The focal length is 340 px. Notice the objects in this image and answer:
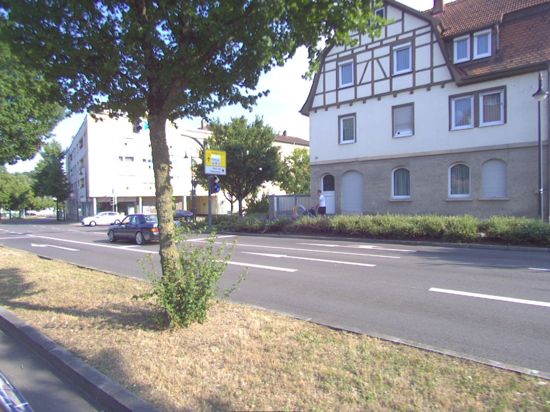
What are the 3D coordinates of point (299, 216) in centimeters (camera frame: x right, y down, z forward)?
(138, 58, 1907)

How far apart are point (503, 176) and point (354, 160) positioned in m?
6.63

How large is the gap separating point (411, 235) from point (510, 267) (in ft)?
17.1

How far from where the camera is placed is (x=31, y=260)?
987cm

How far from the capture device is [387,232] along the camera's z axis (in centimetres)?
1403

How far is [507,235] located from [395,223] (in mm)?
3844

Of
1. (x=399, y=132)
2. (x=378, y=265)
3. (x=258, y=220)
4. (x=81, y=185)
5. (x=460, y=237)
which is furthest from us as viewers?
(x=81, y=185)

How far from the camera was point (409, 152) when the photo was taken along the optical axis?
1679cm

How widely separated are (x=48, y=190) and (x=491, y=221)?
188 ft

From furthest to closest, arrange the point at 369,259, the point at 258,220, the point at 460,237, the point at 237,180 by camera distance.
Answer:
the point at 237,180
the point at 258,220
the point at 460,237
the point at 369,259

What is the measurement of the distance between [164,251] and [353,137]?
38.7ft

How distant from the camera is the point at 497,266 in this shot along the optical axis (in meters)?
8.62

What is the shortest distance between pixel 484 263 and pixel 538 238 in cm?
387

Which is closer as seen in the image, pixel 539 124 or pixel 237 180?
pixel 539 124

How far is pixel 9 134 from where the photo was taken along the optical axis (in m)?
11.1

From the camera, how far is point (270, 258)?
34.6ft

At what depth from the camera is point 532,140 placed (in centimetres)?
1397

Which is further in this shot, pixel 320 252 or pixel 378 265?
pixel 320 252

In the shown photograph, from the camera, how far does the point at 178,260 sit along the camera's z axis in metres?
10.4

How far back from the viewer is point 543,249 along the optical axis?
10796 mm

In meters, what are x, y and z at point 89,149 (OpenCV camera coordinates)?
(-22.42, -6.70, 40.86)

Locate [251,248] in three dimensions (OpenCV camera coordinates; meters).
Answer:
(-0.90, 1.61, 13.23)

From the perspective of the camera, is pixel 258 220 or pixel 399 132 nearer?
pixel 399 132
